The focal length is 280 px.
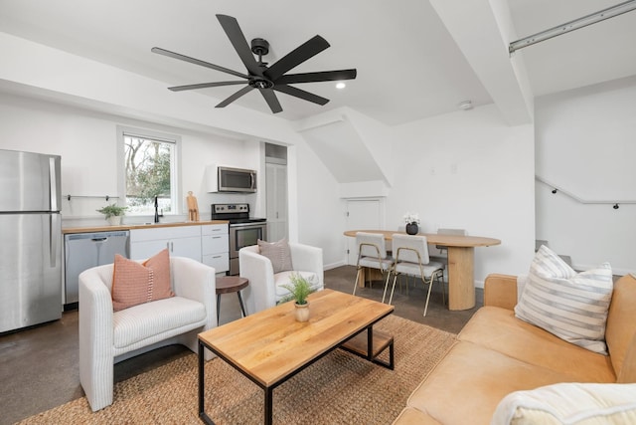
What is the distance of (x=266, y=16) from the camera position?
2.09m

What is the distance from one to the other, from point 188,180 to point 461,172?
4336 mm

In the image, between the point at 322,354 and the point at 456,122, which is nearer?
the point at 322,354

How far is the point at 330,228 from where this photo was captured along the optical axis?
528cm

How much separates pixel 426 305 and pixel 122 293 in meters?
2.77

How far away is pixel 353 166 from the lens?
4.95 meters

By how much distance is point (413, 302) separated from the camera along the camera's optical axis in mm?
3373

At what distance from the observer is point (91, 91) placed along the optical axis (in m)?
2.68

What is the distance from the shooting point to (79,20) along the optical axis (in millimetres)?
2133

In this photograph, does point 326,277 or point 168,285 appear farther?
point 326,277

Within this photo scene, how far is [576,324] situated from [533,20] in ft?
7.53

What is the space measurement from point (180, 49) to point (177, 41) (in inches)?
5.0

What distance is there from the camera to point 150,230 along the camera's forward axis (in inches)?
143

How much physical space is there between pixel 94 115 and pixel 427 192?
491cm

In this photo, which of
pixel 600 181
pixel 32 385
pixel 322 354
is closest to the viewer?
pixel 322 354

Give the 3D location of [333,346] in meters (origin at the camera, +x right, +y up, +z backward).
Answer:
(0.08, -0.72, -1.48)

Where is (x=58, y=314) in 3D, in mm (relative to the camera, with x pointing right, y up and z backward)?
(-2657, -1037, -2832)

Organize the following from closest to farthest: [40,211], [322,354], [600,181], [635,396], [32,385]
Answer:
[635,396] → [322,354] → [32,385] → [40,211] → [600,181]

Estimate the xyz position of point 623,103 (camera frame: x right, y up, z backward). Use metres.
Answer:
(3.93, 1.41, -3.56)

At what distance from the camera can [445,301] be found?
11.1 ft

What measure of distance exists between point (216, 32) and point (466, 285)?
3.52m

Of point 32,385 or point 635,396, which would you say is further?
point 32,385

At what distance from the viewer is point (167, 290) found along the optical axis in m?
2.24
